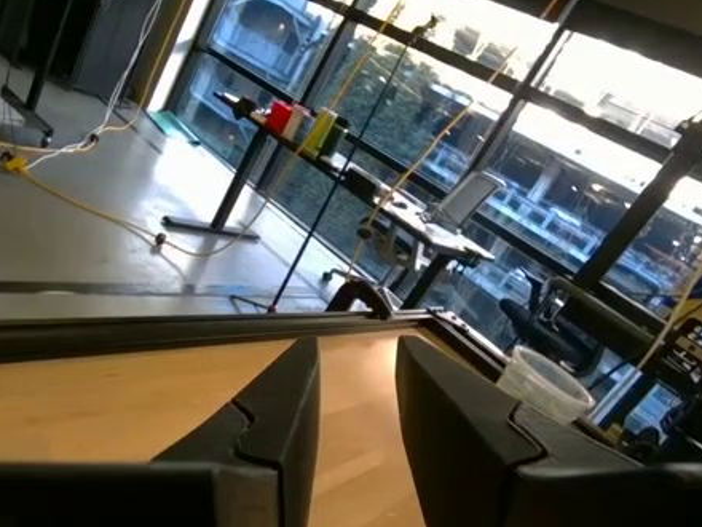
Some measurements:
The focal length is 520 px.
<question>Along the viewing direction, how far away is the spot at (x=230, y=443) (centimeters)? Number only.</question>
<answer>6.1</answer>
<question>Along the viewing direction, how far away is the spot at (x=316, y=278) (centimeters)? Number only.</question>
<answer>340.8</answer>
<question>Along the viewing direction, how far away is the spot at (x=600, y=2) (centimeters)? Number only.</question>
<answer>309.5</answer>
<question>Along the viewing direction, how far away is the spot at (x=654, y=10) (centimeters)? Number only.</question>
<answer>272.3</answer>
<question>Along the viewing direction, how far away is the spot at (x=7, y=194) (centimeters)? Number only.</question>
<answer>234.2</answer>
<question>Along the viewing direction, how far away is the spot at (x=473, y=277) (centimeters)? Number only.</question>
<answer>341.4</answer>
